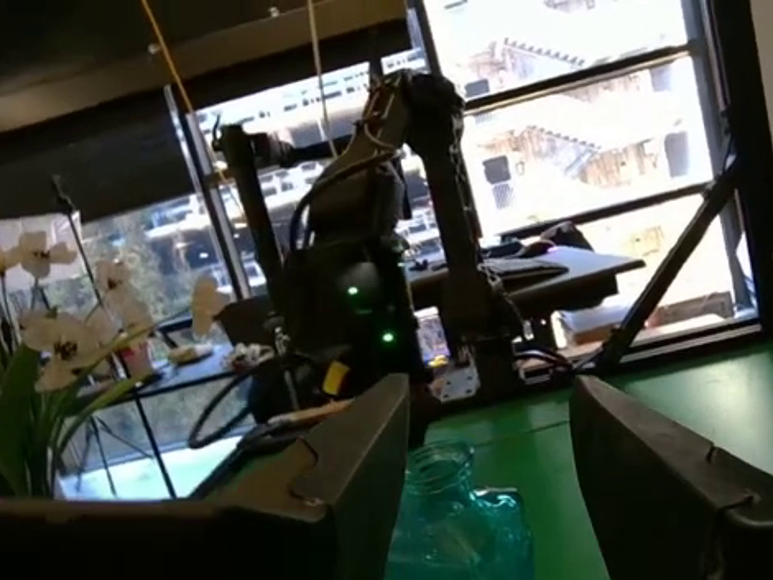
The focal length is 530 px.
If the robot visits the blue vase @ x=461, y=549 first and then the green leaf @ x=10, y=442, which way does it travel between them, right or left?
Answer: left
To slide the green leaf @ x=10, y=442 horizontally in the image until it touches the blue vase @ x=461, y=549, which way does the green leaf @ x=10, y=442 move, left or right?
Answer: right
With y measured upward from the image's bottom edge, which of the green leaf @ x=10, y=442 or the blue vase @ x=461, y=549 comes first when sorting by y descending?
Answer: the green leaf
